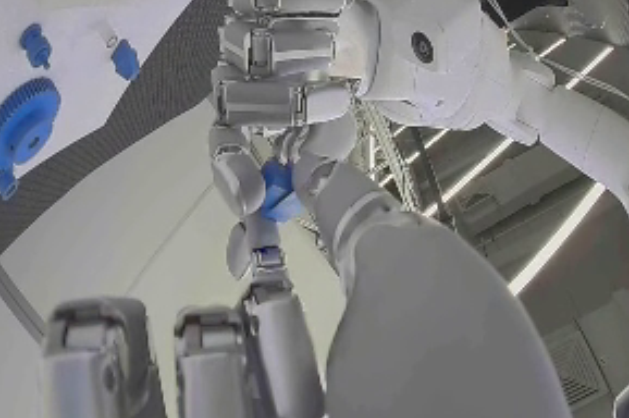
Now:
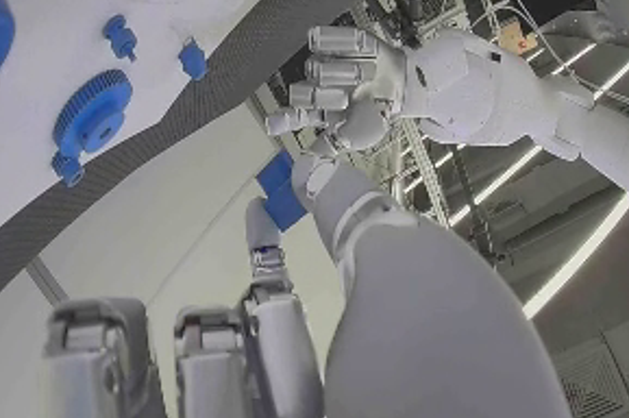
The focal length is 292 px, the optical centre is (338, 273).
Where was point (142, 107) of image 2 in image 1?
[75, 114]
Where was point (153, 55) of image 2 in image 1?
[77, 60]
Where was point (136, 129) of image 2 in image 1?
[76, 135]
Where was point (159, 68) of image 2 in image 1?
[86, 72]
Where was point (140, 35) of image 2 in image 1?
[57, 42]
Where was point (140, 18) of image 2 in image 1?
[56, 25]
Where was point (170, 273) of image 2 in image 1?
[137, 278]
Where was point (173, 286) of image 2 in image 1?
[139, 291]
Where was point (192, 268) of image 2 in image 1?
[159, 273]
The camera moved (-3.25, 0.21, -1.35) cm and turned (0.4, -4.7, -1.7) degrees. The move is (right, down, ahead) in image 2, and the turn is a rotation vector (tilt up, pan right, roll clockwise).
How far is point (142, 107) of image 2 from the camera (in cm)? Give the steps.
Same point in image 1: (75, 114)
Lens distortion: too large to triangulate
Depth ≈ 23.2 cm
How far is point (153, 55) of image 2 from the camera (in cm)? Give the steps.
Same point in image 1: (77, 60)
Lens distortion: too large to triangulate
Depth ≈ 17.2 cm
